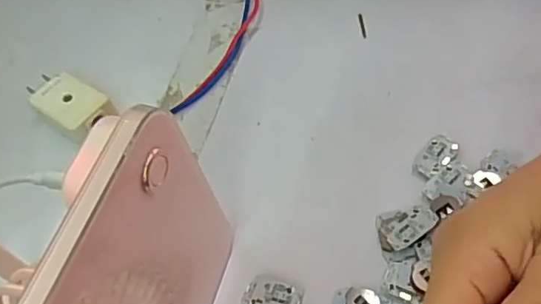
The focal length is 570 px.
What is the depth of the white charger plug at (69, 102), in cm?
37.7
